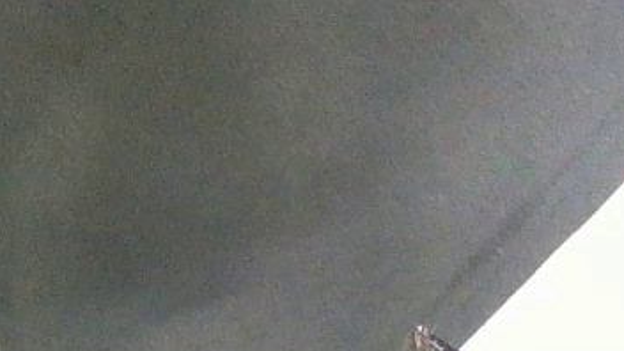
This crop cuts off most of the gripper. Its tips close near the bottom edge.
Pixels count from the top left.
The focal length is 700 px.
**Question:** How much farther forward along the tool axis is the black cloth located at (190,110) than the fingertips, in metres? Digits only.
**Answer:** 0.051

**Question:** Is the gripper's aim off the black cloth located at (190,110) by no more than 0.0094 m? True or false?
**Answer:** False.

